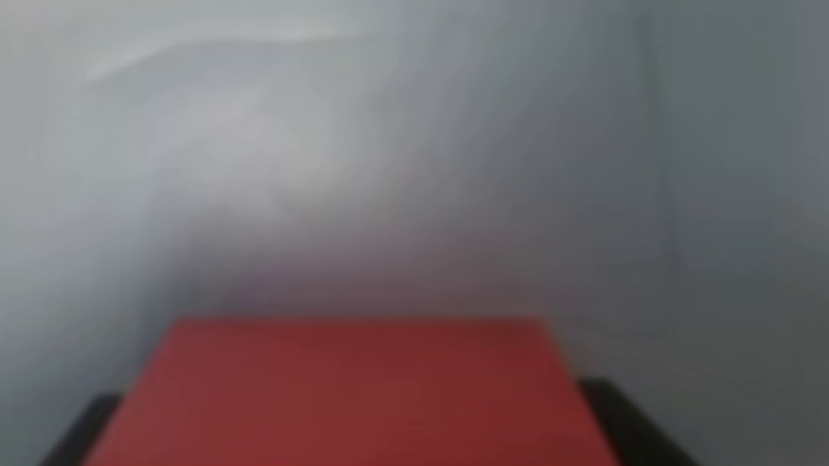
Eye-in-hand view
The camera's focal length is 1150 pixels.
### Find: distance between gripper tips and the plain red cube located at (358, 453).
1.7 cm

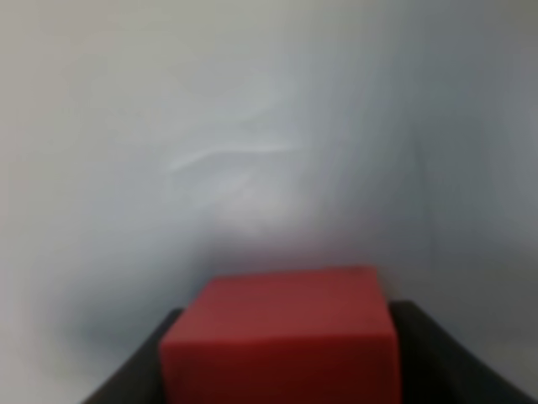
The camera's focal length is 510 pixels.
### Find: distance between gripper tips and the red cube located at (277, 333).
2.1 cm

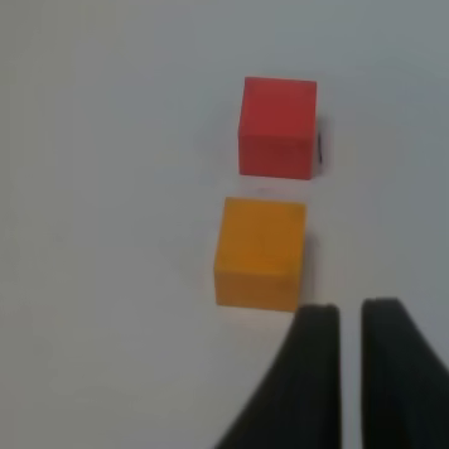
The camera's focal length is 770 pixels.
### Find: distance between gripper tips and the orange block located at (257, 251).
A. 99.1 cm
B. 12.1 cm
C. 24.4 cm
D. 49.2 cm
C.

